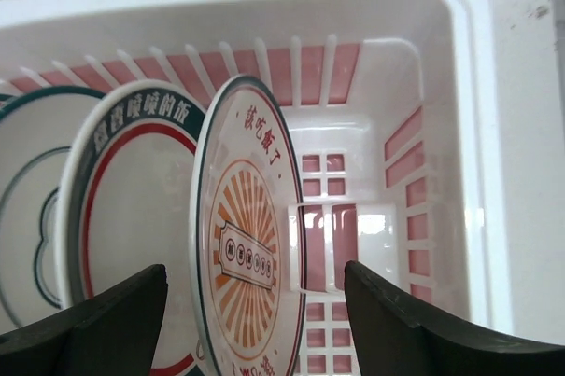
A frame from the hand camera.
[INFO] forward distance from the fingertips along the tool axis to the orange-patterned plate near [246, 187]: 5.5 centimeters
